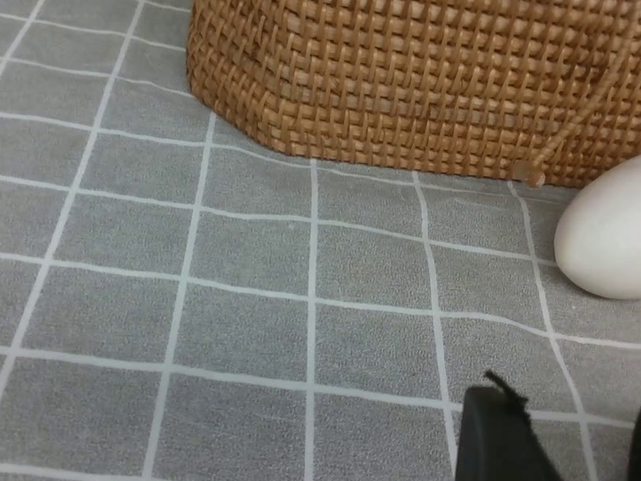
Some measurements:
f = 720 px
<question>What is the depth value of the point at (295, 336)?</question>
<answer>It's about 10.1 inches away.</answer>
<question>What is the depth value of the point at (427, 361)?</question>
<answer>It's about 10.3 inches away.</answer>
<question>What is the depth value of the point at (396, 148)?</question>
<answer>It's about 13.0 inches away.</answer>
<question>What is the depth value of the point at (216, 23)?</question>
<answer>It's about 12.3 inches away.</answer>
